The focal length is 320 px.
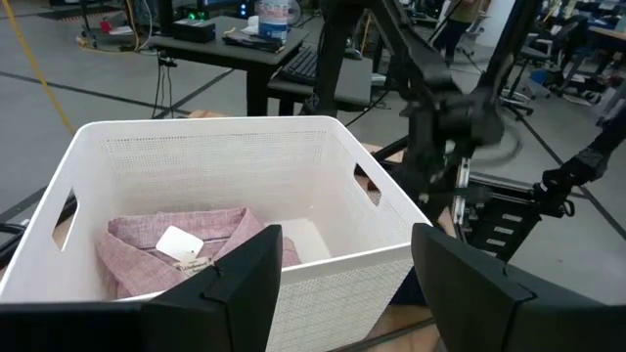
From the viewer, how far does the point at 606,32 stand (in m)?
4.217

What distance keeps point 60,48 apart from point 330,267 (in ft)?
17.429

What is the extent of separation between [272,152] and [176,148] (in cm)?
15.0

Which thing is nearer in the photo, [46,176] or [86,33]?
[46,176]

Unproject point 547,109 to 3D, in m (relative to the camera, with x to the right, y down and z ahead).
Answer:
(3.420, -1.033, 4.623)

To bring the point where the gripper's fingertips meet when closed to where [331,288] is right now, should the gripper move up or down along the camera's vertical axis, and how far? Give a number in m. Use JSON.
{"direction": "down", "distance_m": 0.090}

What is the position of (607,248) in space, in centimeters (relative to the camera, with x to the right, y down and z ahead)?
(218.7, 52.3, 234.3)

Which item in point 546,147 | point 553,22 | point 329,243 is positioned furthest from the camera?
point 553,22

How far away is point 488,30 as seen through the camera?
5389 mm

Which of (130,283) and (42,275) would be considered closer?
(42,275)

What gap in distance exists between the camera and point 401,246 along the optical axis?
308 millimetres

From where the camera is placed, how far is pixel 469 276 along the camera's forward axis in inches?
2.85

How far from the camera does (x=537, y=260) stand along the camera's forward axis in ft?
6.990

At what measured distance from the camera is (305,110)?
2.465ft

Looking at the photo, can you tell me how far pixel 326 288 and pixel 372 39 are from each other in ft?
13.431

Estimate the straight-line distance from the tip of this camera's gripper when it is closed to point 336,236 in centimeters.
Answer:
44.4

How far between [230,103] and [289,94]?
2401 mm

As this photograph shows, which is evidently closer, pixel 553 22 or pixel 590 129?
pixel 590 129

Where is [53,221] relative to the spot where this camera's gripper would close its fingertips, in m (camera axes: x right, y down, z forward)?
(-0.262, 0.022, 0.191)

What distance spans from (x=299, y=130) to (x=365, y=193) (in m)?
0.160

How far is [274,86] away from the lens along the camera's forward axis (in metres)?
1.121

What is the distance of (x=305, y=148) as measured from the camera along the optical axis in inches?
22.00

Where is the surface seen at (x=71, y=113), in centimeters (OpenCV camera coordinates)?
(-213.7, -57.1, 274.5)

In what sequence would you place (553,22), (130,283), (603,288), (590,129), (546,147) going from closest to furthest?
(130,283) < (603,288) < (546,147) < (590,129) < (553,22)

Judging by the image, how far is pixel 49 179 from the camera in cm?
200.4

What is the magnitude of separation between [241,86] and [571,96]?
5.055 metres

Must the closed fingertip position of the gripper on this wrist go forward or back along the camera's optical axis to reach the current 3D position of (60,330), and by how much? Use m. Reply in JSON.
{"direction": "back", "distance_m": 0.074}
